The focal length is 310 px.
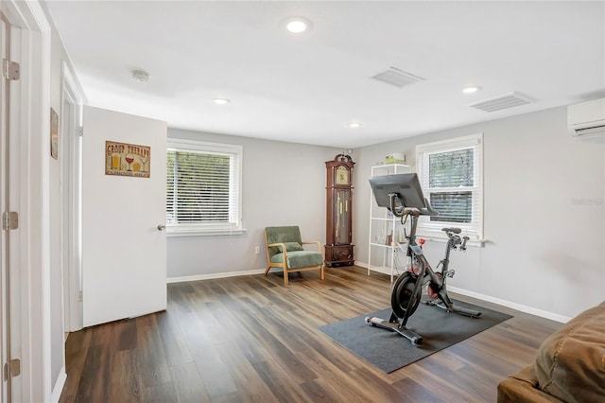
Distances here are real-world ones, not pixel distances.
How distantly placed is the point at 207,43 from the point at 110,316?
8.92 feet

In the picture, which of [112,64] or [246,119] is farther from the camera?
[246,119]

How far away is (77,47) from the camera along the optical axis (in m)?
2.20

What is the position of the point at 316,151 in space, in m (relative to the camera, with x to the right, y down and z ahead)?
(0.26, -0.94, 5.89)

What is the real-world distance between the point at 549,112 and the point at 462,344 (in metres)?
2.68

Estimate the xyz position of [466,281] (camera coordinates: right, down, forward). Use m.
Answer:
(2.21, 1.08, 4.21)

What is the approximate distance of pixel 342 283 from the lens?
185 inches

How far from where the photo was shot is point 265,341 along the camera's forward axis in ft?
8.96

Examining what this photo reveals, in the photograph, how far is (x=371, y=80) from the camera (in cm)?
271

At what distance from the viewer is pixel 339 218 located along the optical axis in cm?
583

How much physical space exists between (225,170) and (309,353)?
10.9 ft

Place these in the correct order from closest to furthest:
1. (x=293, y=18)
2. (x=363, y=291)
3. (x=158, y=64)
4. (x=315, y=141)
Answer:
(x=293, y=18)
(x=158, y=64)
(x=363, y=291)
(x=315, y=141)

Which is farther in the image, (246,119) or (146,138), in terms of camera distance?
(246,119)

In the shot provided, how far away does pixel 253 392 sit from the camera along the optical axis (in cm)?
201

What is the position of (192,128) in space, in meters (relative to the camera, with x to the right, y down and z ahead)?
(-1.62, -1.08, 4.59)

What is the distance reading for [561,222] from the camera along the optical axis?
11.0ft

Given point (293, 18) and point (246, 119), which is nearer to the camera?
point (293, 18)

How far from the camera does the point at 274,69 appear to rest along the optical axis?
250 cm

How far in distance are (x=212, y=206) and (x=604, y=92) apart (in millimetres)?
4828

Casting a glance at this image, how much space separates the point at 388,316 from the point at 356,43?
105 inches

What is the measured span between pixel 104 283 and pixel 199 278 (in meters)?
1.82

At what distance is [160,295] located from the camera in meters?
3.43

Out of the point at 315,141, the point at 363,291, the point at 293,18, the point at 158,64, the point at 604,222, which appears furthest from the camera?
the point at 315,141
